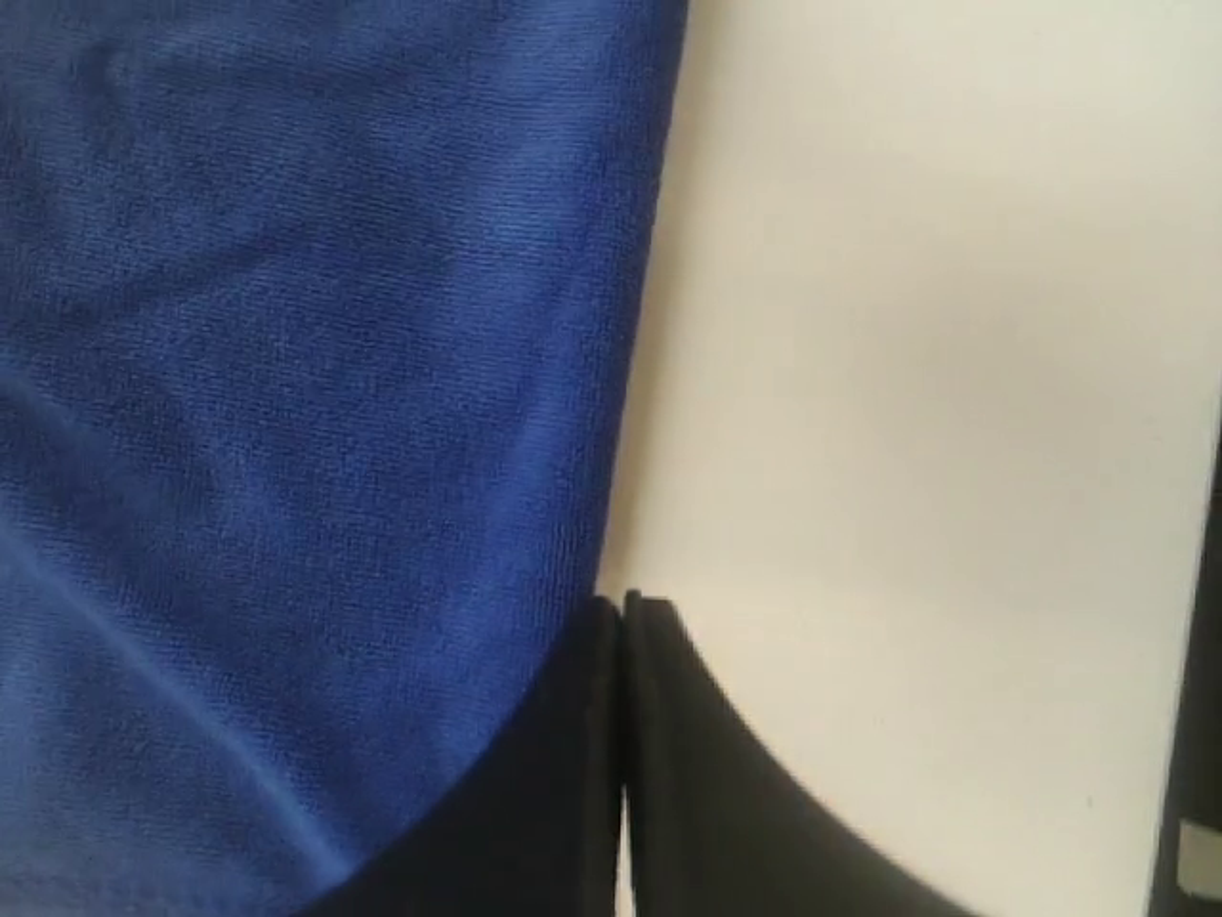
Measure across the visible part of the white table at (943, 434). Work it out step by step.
Real size: about 11.9 cm
Edges: (634, 388), (1208, 474)
Apparent size = sqrt((1208 - 634)^2 + (474 - 388)^2) = 580 px
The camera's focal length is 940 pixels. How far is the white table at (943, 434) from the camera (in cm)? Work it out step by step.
Distance = focal length * real size / apparent size = 940 * 11.9 / 580 = 19.3 cm
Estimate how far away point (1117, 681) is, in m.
0.192
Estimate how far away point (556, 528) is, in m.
0.181
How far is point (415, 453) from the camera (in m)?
0.185
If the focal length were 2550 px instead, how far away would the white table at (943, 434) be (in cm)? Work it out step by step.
Distance = focal length * real size / apparent size = 2550 * 11.9 / 580 = 52.3 cm
